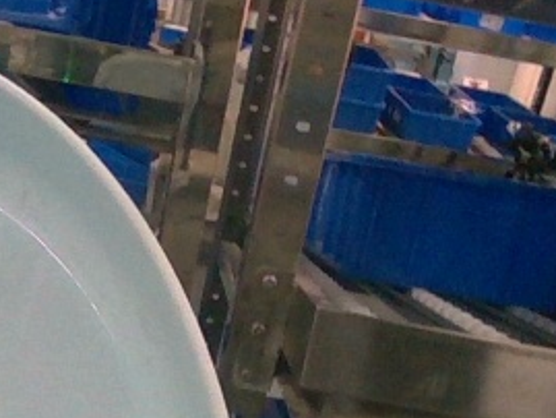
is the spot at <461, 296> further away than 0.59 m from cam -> Yes
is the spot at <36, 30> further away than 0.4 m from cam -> Yes
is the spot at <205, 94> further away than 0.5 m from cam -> Yes
